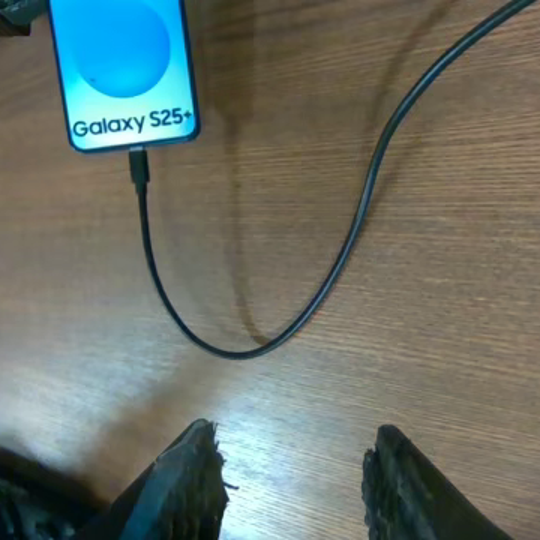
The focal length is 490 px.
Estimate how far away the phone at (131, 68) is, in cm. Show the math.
Real span ≈ 7.2 cm
Edges: (59, 78), (191, 61)
Span in pixels = sqrt((191 - 59)^2 + (78 - 61)^2) = 133 px
Distance from the camera = focal length * real span / span in pixels = 490 * 7.2 / 133 = 26.5 cm
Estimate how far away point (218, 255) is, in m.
0.303
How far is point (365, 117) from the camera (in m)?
0.248
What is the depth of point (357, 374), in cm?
25.5
